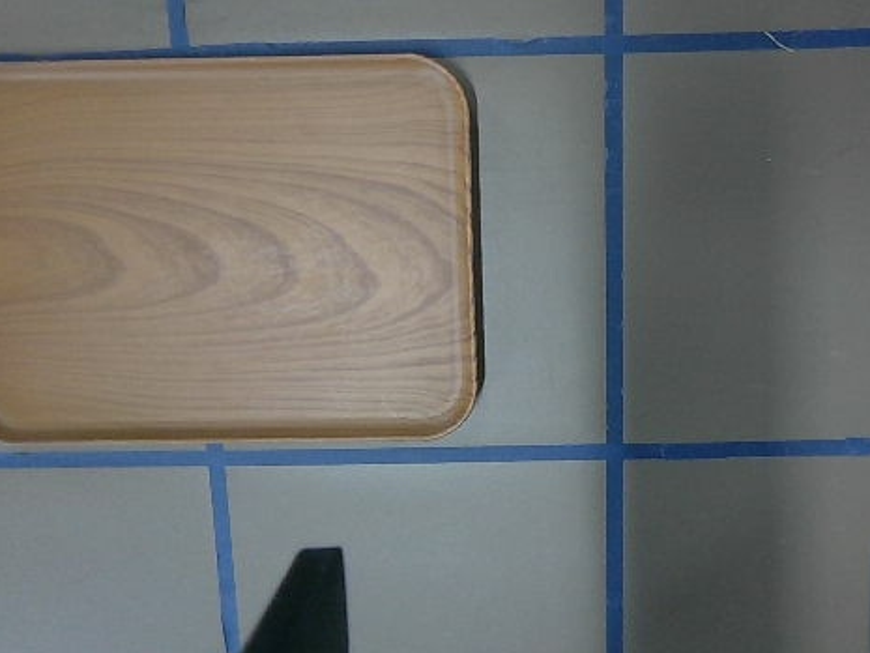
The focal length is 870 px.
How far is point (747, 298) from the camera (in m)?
0.508
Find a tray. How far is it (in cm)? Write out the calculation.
Position in the image: (191, 247)
Edges: (202, 61), (208, 437)
Apparent size = √((208 − 202)² + (437 − 61)²) = 376 px
Real size ≈ 22.3 cm
Distance from the camera = focal length × real size / apparent size = 870 × 22.3 / 376 = 51.6 cm
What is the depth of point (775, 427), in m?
0.522
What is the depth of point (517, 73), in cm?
48.7
